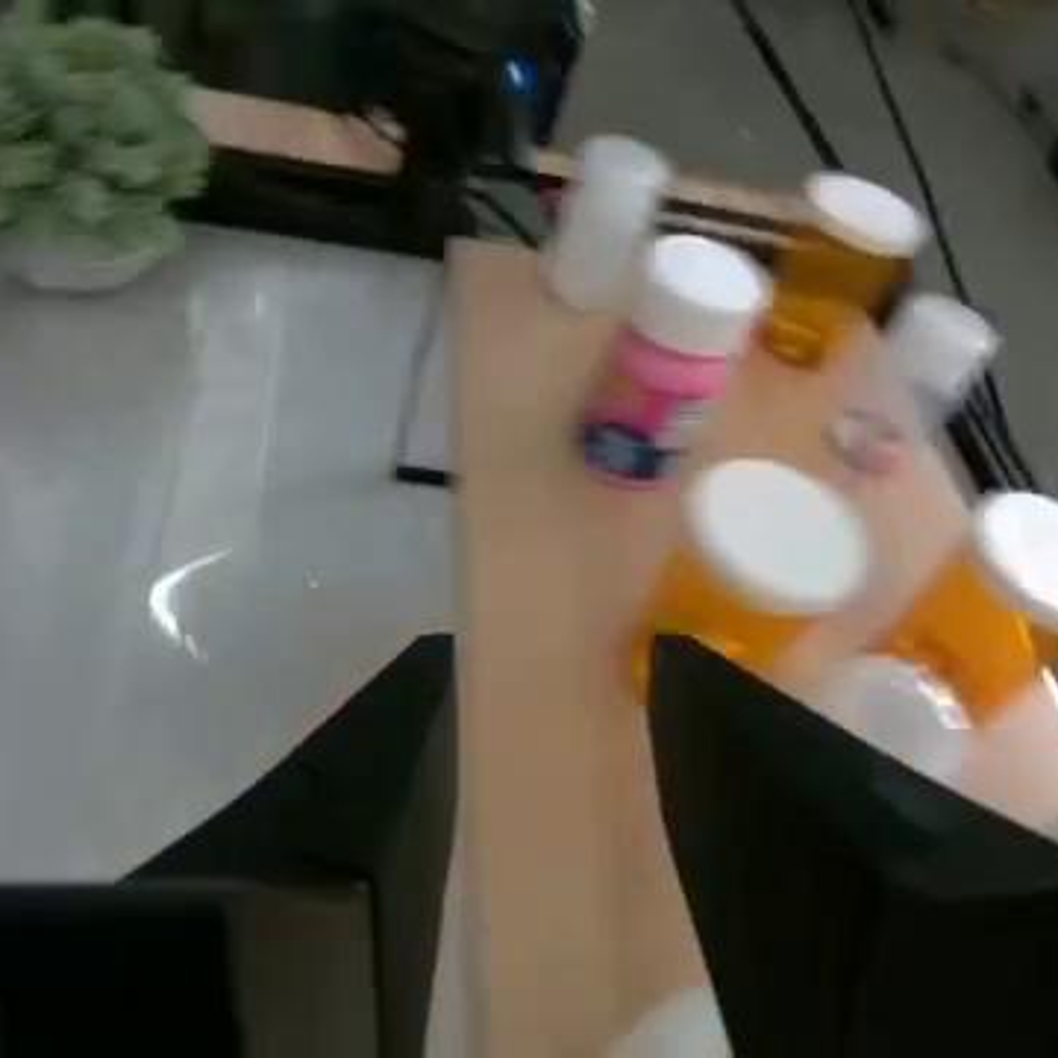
Query: The white round cap near x=774, y=527 wider than 3.5 centimeters?
(1) Yes
(2) No
Result: (1)
Query: Would getting the green spiky plant near x=42, y=130 to the white round cap near x=774, y=527 involve moving it closer to the camera or farther from the camera?
(1) closer
(2) farther
Result: (1)
Query: Pick right or left: where is the white round cap near x=774, y=527 relative to the green spiky plant near x=42, y=130 in the photo?
(1) right
(2) left
Result: (1)
Query: In the photo, compared with the green spiky plant near x=42, y=130, is the white round cap near x=774, y=527 down or up?
(1) down
(2) up
Result: (1)
